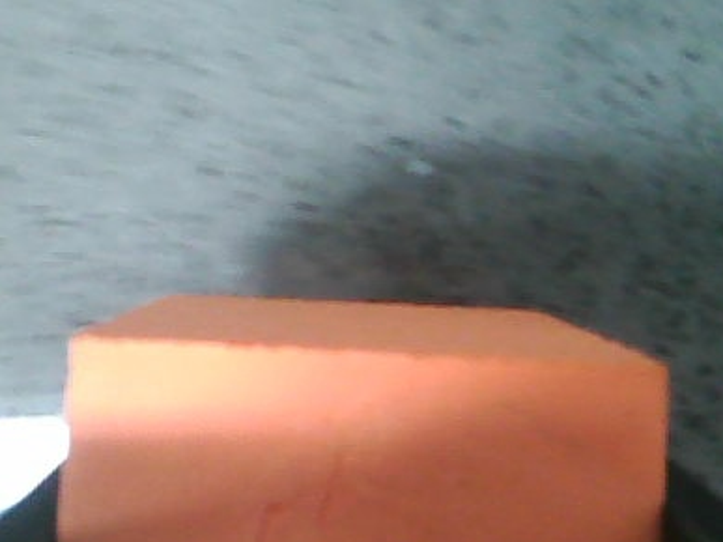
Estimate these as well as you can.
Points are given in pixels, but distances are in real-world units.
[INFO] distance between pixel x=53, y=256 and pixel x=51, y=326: 1.3 cm.
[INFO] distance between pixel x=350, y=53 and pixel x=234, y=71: 2.1 cm.
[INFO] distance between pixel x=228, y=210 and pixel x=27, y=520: 8.6 cm.
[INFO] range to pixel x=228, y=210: 16.7 cm.
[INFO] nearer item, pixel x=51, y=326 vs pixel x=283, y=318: Pixel x=283, y=318.
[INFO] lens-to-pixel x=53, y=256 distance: 16.8 cm.
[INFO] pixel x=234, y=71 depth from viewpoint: 16.4 cm.
